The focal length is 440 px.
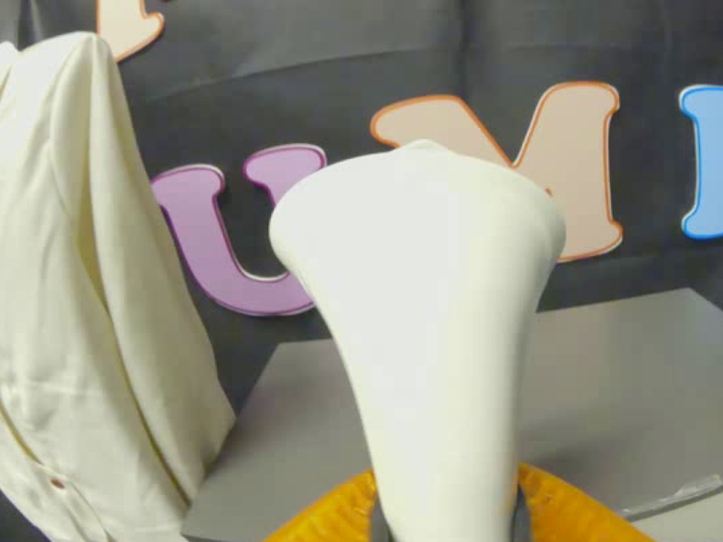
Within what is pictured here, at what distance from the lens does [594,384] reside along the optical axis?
353mm

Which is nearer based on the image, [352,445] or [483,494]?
[483,494]

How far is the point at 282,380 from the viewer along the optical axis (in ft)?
1.595

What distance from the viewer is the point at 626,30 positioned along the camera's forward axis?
45.5 centimetres

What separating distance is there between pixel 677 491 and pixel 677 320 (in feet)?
1.020

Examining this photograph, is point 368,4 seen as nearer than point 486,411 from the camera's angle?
No

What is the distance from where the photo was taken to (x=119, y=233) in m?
0.263

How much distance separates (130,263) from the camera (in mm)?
272

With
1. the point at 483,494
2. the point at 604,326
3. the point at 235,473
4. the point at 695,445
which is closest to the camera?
the point at 483,494

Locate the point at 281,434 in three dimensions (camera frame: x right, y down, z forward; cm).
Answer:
(-8.2, 17.3, 37.7)

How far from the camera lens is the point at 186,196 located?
0.663 m

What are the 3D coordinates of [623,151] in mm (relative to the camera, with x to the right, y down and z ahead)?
(375, -208, 533)

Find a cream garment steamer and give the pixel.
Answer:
(426, 324)

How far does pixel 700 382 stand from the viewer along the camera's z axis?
30.0 cm

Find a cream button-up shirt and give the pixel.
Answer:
(42, 295)

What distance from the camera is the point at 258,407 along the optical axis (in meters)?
0.430

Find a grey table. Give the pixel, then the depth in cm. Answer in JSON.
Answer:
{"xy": [664, 390], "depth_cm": 31.0}

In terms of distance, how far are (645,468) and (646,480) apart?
1.5cm

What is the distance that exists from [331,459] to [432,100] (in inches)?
20.22

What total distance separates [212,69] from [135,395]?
540 millimetres
